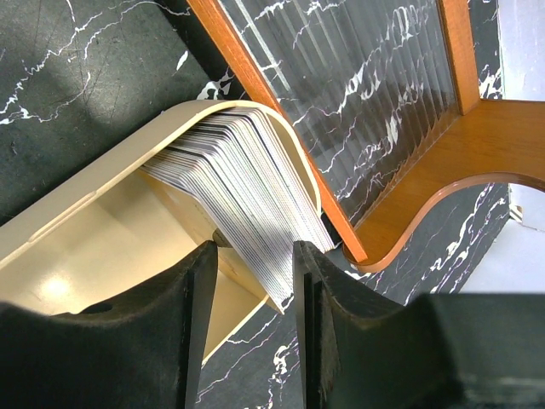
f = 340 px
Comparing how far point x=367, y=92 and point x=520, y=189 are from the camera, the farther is point x=520, y=189.
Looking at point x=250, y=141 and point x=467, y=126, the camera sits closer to point x=250, y=141.
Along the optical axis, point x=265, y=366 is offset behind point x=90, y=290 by 10 cm.
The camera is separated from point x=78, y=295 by 16 cm.
